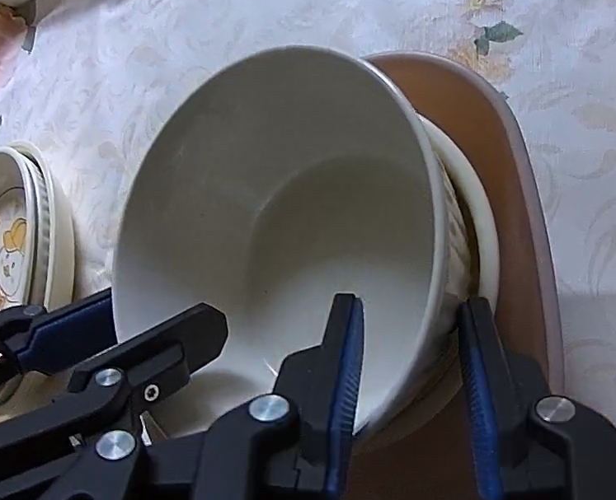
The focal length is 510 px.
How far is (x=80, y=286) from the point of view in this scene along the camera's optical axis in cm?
29.5

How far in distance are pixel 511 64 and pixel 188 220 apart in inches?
5.71

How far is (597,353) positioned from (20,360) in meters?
0.184

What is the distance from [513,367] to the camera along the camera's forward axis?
87 millimetres

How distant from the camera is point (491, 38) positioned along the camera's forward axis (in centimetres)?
19.9

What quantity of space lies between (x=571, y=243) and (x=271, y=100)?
0.384 feet

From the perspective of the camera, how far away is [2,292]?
323 mm

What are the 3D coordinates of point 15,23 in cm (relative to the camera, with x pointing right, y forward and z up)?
(-34.5, 46.3, 23.4)

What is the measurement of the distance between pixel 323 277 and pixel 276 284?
0.058ft

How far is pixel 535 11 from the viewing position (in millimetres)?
189

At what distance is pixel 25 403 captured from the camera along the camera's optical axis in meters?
0.274

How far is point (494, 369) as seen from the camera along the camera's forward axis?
0.086 meters

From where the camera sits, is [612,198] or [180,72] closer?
[612,198]

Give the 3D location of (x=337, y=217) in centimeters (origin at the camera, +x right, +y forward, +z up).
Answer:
(0.9, 15.3, 1.0)

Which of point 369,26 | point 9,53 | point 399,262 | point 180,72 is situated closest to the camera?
point 399,262

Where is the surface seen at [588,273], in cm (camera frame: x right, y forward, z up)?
(9.9, 16.2, -1.0)

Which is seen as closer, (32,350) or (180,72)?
(32,350)

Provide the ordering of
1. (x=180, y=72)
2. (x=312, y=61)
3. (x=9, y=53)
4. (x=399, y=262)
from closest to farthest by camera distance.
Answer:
(x=312, y=61), (x=399, y=262), (x=180, y=72), (x=9, y=53)

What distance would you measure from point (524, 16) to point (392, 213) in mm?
127

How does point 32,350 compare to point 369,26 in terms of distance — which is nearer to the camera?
point 32,350

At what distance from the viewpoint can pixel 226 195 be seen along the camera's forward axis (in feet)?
0.528

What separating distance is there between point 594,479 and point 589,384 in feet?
0.374

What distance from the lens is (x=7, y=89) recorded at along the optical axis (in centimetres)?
43.4
